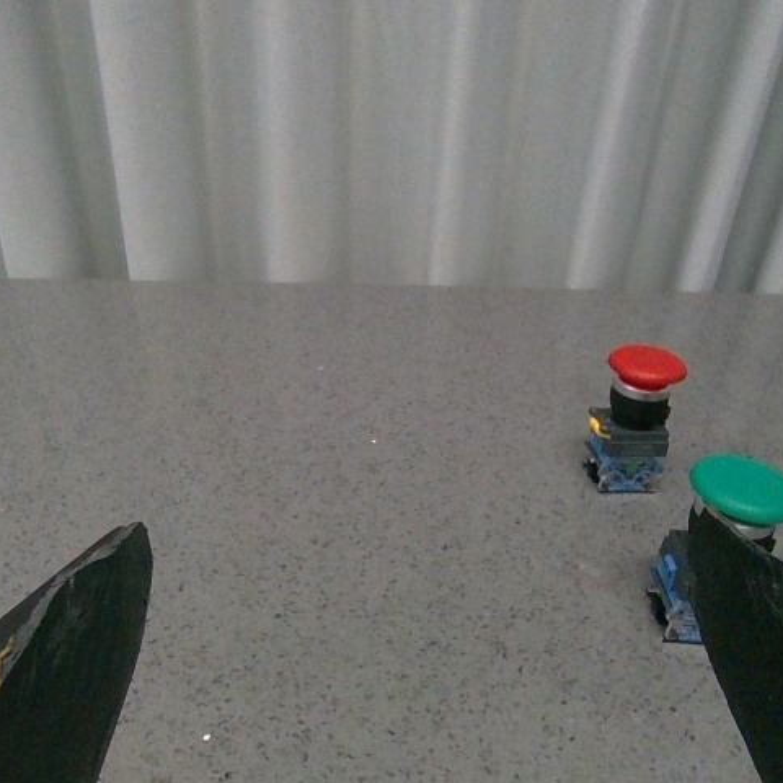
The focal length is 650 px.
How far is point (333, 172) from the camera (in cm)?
63.1
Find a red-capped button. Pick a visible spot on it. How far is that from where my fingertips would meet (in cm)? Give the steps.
Where the fingertips would meet: at (414, 519), depth ≈ 10.2 cm
Red-capped button: at (648, 367), depth ≈ 33.0 cm
Forward = object depth - fingertip depth = 33.0 - 10.2 = 22.8 cm
Right of the fingertips ≈ 14.2 cm
Down from the fingertips ≈ -3.5 cm
Straight-line distance = sqrt(forward^2 + right^2 + down^2) = sqrt(22.8^2 + 14.2^2 + (-3.5)^2) = 27.1 cm
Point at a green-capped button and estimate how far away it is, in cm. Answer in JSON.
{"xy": [749, 490], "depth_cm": 24.5}
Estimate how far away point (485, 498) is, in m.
0.360
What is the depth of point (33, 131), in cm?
61.7
